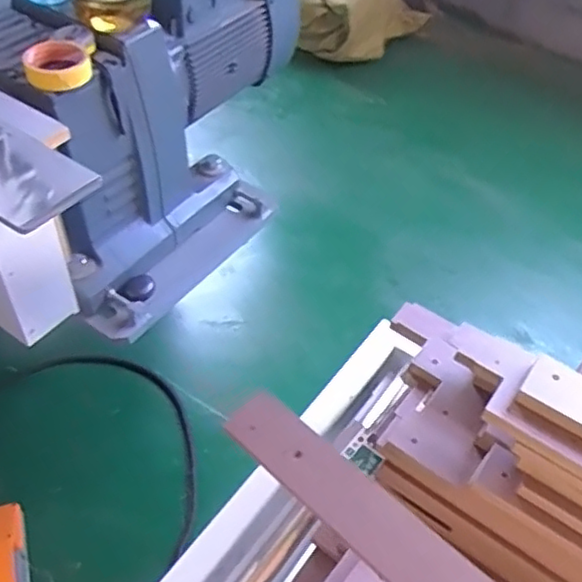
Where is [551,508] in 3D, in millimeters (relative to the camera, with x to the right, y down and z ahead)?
(271, 227, 661)

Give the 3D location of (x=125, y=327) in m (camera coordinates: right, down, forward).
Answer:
(-0.292, 0.065, 1.118)

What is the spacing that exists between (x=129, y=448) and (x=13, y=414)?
0.324 meters

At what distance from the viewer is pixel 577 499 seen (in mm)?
650

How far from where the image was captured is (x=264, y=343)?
216.6 centimetres

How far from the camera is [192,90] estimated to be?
1.201 meters

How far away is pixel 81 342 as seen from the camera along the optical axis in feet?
5.556

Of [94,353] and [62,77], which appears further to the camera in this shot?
[94,353]

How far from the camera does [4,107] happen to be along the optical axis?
34.98 inches

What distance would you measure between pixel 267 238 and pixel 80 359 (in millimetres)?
731

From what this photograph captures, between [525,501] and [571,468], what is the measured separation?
60mm

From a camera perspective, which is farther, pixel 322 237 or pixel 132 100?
pixel 322 237

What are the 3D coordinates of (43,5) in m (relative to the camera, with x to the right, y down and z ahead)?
(-0.415, -0.476, 1.093)

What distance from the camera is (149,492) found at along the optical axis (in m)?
1.567

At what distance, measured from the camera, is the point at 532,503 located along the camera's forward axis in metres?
0.667

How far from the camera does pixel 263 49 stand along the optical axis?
134.5cm

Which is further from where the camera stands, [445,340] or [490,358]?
[445,340]

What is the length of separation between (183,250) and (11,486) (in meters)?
0.956

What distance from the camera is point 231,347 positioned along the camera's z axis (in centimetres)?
190.6

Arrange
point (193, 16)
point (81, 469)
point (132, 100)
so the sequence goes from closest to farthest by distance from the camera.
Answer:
1. point (132, 100)
2. point (193, 16)
3. point (81, 469)

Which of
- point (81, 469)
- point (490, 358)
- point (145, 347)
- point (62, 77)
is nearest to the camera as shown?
point (490, 358)

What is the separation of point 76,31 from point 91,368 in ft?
3.120

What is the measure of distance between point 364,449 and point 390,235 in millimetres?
1380
